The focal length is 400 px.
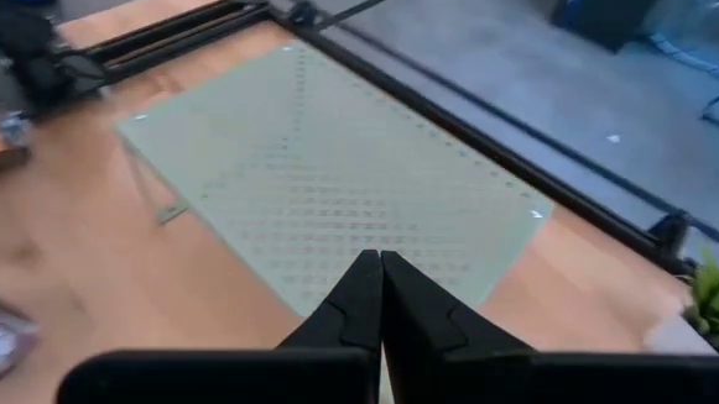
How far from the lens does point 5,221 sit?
41.5 centimetres

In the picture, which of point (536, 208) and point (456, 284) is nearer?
point (456, 284)

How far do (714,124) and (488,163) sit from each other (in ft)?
8.423

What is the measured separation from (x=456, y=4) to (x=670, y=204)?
174.2cm

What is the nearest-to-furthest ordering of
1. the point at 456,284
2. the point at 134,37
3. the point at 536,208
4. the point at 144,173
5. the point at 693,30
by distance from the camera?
the point at 456,284 → the point at 536,208 → the point at 144,173 → the point at 134,37 → the point at 693,30

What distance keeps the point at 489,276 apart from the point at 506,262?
0.019 m

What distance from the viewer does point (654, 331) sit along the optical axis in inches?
16.26

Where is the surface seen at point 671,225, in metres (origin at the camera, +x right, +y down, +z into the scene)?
(0.373, 0.028, 0.491)

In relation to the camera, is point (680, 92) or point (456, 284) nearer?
point (456, 284)

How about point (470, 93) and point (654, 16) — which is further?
point (654, 16)

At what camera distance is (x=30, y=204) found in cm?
43.1

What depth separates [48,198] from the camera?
1.440 feet

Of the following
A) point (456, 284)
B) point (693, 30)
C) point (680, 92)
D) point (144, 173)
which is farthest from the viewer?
point (693, 30)

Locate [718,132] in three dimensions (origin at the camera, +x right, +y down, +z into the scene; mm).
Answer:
(1864, -360, 2143)

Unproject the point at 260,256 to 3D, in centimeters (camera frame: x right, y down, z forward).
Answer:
(-7.0, 3.8, 27.9)

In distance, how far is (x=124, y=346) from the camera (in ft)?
1.171

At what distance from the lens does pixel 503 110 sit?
203.4cm

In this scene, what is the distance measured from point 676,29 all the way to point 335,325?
3.403 m

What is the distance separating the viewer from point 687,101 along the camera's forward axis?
7.498 feet

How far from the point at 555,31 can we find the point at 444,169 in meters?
2.766

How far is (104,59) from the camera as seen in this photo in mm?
580

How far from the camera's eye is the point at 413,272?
0.090 metres

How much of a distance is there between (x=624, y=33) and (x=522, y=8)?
0.646 meters
